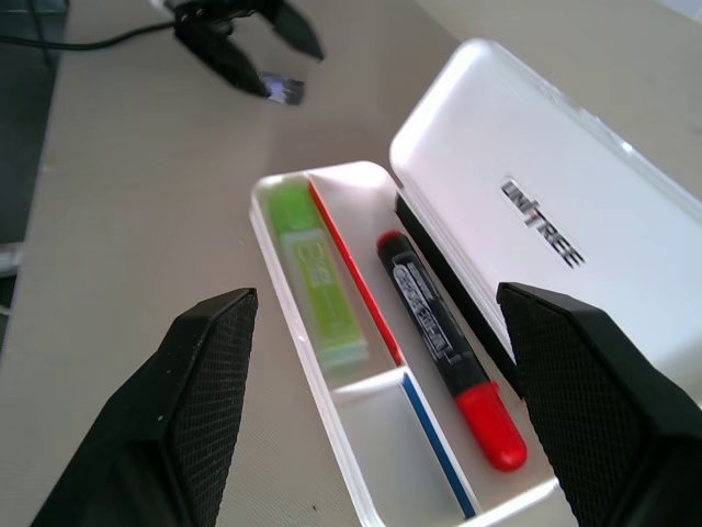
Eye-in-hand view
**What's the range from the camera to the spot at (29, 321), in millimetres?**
208 millimetres.

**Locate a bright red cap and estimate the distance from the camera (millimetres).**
(493, 427), 174 millimetres

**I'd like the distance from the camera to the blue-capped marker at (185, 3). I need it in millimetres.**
Not found.

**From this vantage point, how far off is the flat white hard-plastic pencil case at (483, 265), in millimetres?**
217 millimetres.

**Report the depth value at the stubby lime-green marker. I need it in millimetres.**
216 millimetres.

